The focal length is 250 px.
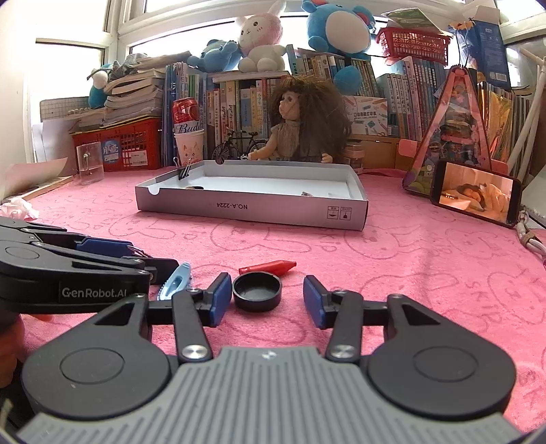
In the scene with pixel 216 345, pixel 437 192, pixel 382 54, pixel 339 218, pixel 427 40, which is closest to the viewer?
pixel 216 345

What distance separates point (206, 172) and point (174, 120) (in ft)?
0.606

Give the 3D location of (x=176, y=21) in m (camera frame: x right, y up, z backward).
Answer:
(-0.354, 0.746, -0.707)

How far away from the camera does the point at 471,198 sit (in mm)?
317

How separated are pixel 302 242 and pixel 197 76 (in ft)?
1.966

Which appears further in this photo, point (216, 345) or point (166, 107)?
point (166, 107)

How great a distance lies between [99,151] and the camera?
552 mm

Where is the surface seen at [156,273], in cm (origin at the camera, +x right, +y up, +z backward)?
(-8.2, -4.1, -17.0)

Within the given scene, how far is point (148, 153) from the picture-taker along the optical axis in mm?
657

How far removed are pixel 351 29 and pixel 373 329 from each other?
28.80 inches

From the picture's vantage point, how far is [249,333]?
0.463ft

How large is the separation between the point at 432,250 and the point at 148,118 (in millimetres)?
705

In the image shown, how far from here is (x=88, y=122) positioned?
64.9 cm

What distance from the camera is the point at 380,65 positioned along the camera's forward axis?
1.967ft

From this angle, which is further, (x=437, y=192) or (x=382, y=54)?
(x=382, y=54)

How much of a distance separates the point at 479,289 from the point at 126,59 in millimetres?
1060

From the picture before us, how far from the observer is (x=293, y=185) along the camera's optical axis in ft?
1.472

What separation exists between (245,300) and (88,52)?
44.60 inches

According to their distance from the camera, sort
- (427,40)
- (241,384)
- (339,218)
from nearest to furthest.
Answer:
1. (241,384)
2. (339,218)
3. (427,40)

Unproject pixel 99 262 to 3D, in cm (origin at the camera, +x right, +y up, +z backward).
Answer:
(-8.8, -2.3, -10.9)

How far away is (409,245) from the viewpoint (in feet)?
0.789

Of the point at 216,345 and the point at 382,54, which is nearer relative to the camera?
the point at 216,345

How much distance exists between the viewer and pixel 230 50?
23.67 inches
